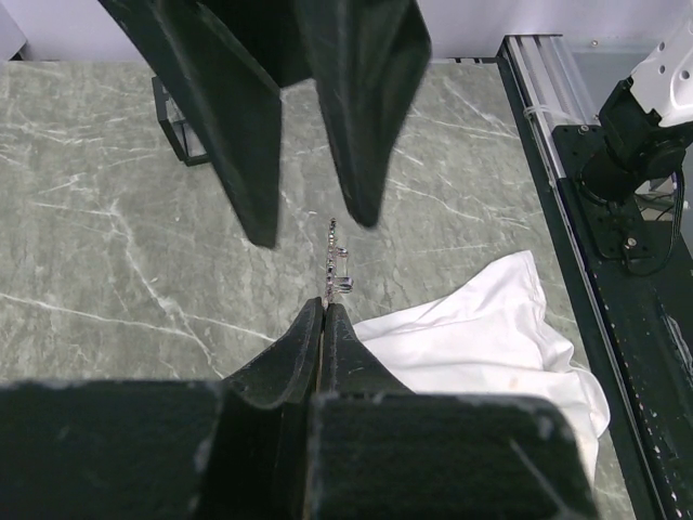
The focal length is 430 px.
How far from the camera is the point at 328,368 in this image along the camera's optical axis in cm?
8.8

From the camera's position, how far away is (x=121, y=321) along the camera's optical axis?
42.5 cm

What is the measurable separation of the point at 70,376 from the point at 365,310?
0.956 ft

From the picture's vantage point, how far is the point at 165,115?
17.59 inches

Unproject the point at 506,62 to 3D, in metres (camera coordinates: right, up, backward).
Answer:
(0.246, 0.306, -0.641)

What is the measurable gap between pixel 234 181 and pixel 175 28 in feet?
0.159

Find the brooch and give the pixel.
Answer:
[337, 263]

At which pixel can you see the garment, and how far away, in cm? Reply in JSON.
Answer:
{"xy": [487, 336], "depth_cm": 42.4}

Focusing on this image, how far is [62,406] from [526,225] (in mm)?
528

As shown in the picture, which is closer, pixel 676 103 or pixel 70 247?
pixel 676 103

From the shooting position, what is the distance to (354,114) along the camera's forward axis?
0.121 meters

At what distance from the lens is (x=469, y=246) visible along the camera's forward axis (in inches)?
19.04

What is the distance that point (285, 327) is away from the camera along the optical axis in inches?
16.97

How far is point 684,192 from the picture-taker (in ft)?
1.740

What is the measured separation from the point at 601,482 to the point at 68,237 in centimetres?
59.0

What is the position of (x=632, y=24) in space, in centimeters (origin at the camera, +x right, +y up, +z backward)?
(44.9, 37.2, -65.5)

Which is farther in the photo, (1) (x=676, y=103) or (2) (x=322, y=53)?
(1) (x=676, y=103)

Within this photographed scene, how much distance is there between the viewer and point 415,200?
50.9 cm
